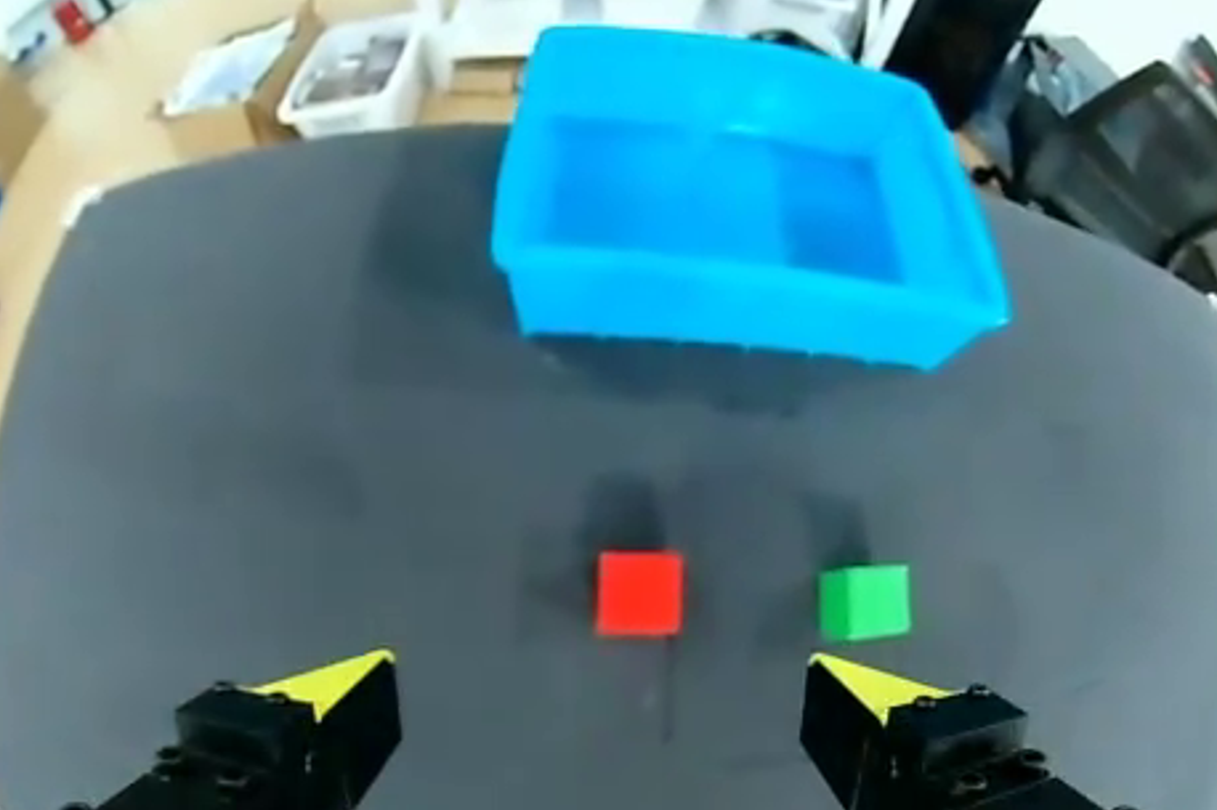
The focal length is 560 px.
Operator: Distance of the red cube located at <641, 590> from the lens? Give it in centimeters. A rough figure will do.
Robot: 21 cm
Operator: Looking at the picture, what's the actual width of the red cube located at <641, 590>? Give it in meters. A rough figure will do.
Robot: 0.03 m
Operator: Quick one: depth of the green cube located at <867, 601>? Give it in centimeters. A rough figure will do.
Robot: 21 cm
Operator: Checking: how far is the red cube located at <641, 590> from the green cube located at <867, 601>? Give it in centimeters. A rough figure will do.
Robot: 9 cm
